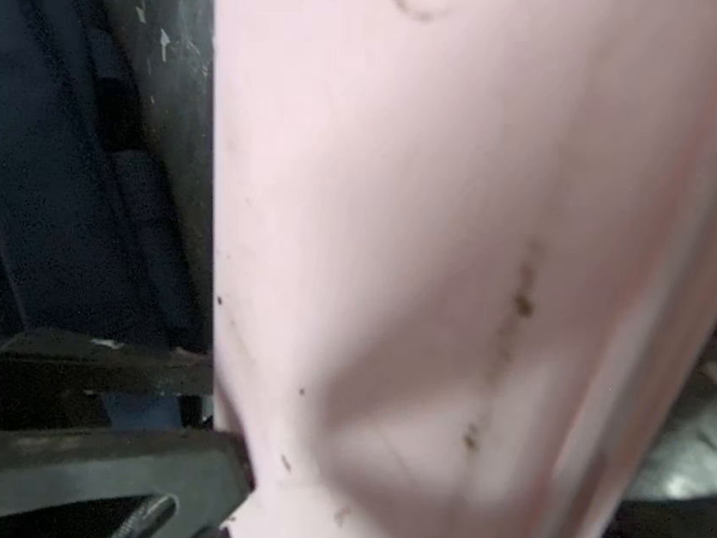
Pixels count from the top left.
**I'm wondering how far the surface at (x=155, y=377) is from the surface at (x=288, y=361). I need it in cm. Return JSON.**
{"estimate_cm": 7.0}

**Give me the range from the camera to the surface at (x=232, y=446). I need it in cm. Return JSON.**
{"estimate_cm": 13.7}

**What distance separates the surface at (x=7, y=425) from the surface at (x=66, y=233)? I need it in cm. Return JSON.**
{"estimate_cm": 6.8}

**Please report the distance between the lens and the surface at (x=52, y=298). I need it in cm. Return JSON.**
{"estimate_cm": 21.4}

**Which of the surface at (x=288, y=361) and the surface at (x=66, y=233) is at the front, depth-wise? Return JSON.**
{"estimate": "surface at (x=288, y=361)"}

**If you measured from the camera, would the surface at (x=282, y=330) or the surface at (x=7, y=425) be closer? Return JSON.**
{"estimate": "surface at (x=282, y=330)"}

